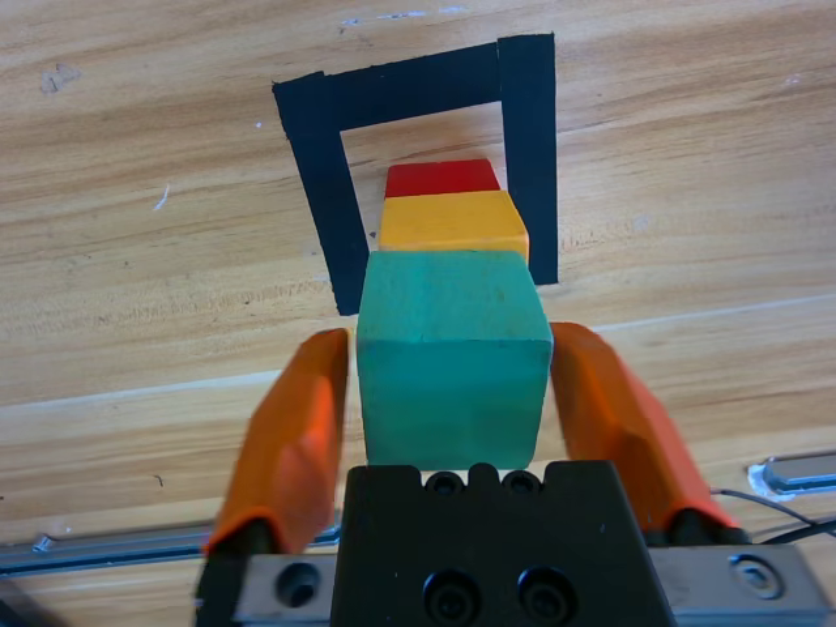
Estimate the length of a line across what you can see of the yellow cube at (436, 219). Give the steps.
Actual size ~ 4.2 cm
Opposite edges: (383, 216), (524, 226)
Size in pixels = sqrt((524 - 383)**2 + (226 - 216)**2) = 141 px
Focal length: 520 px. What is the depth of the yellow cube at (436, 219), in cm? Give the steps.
Depth = focal length * actual size / size in pixels = 520 * 4.2 / 141 = 15.5 cm
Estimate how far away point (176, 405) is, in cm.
27.6
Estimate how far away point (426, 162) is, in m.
0.204
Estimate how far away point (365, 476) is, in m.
0.079
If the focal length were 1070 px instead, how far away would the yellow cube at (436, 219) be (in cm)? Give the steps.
Depth = focal length * actual size / size in pixels = 1070 * 4.2 / 141 = 31.9 cm
